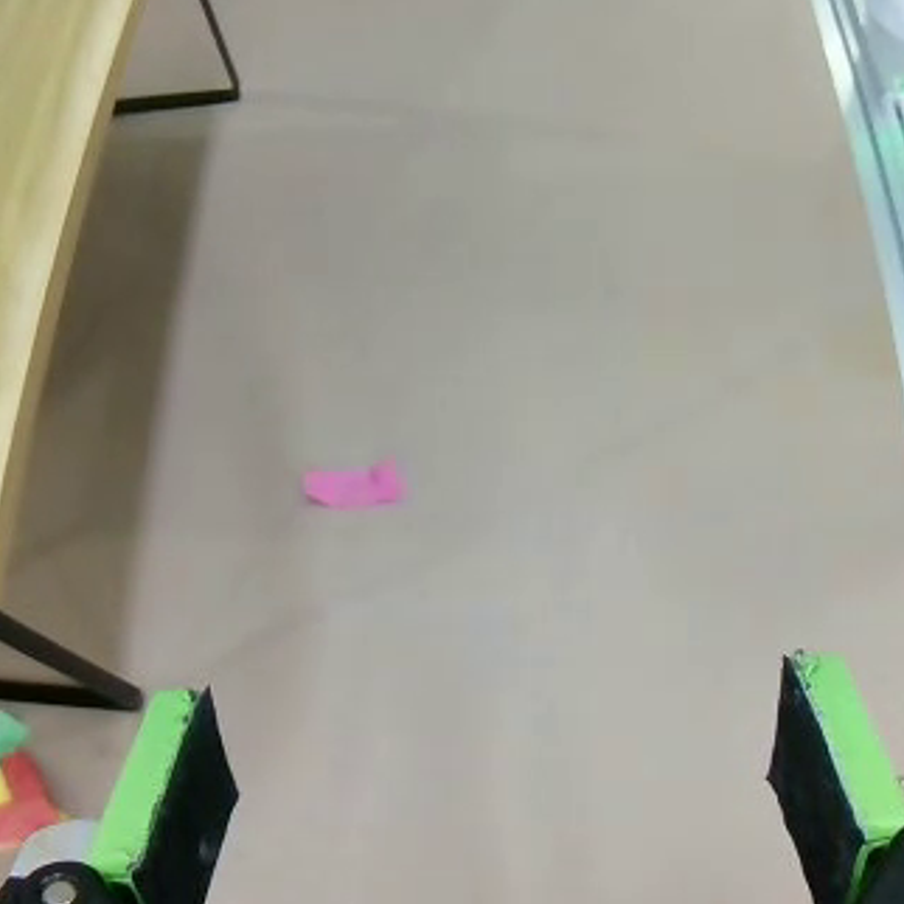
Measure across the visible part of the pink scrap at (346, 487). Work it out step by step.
Physical span ~ 5.1 cm
Edges: (304, 493), (402, 481)
Span in pixels = sqrt((402 - 304)**2 + (493 - 481)**2) = 99 px
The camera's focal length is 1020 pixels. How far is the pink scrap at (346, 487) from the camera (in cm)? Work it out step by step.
Distance from the camera = focal length * physical span / span in pixels = 1020 * 5.1 / 99 = 52.5 cm
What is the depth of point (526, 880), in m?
0.424
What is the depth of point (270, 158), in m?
0.632
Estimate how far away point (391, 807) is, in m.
0.446
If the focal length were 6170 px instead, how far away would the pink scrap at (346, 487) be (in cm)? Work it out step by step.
Distance from the camera = focal length * physical span / span in pixels = 6170 * 5.1 / 99 = 317.8 cm
